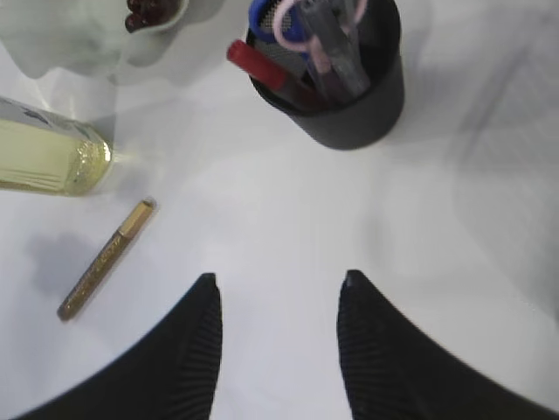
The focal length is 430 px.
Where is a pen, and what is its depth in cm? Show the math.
Position in the image: (134, 222)
Edges: (61, 318), (151, 199)
Size in the image = sqrt((151 - 61)^2 + (318 - 199)^2) = 149 px
Real size ≈ 13.0 cm
Depth = focal length * real size / size in the image = 430 * 13.0 / 149 = 37.5 cm
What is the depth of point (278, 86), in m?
0.230
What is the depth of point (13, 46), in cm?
36.3
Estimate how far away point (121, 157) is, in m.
0.381
